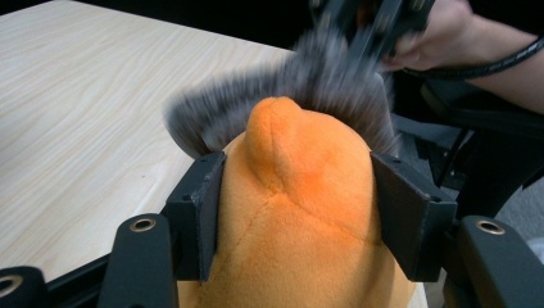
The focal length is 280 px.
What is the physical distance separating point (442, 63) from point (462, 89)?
0.401 feet

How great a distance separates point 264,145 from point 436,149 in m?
1.605

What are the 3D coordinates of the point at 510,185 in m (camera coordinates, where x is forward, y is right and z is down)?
(0.425, 0.369, 0.049)

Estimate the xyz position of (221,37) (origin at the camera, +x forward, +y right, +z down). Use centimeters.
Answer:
(48.5, -8.7, -20.2)

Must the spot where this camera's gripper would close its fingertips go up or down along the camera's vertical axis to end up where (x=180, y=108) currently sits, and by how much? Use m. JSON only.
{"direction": "up", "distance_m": 0.030}

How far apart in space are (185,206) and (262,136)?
2.9 centimetres

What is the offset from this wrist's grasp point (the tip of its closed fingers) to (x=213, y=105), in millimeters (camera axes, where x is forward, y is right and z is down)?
(30, -40, -31)

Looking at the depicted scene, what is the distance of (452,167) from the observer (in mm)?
1330

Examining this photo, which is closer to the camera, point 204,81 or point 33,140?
point 33,140

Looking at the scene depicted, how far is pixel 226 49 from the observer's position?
45.3cm

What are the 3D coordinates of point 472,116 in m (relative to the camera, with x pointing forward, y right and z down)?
(0.315, 0.231, -0.043)

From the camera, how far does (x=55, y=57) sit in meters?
0.361

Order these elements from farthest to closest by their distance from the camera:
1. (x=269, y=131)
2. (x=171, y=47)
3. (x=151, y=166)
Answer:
1. (x=171, y=47)
2. (x=151, y=166)
3. (x=269, y=131)

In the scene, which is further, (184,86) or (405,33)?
(184,86)

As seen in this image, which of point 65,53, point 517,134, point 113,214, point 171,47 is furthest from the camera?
point 171,47

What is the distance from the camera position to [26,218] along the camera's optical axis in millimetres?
199

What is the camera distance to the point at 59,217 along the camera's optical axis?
204mm

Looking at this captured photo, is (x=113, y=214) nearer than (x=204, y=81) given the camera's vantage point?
Yes

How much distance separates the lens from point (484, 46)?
0.239 meters

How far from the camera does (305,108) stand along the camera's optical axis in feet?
0.445

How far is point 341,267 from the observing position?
0.071 meters

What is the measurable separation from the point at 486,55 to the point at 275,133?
0.873 ft

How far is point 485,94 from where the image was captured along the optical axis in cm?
33.8

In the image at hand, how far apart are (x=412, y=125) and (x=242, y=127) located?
152.1cm

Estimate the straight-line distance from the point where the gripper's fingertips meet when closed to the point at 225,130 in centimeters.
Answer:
5.0

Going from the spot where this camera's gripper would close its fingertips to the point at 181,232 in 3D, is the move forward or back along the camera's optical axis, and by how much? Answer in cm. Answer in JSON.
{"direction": "back", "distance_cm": 4.3}

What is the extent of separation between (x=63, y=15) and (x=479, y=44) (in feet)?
1.908
